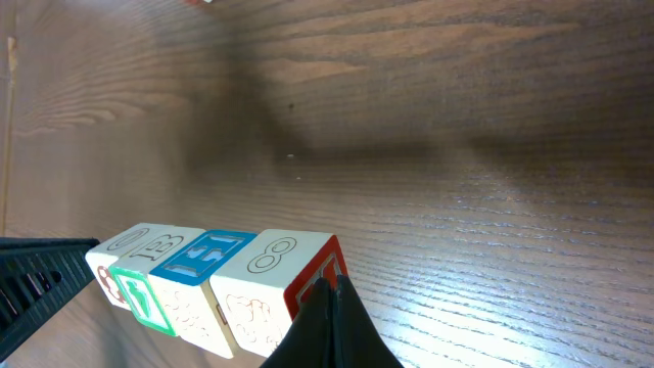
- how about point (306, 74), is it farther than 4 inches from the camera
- Yes.
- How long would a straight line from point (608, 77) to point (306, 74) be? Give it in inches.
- 6.4 inches.
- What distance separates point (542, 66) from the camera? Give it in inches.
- 5.8 inches.
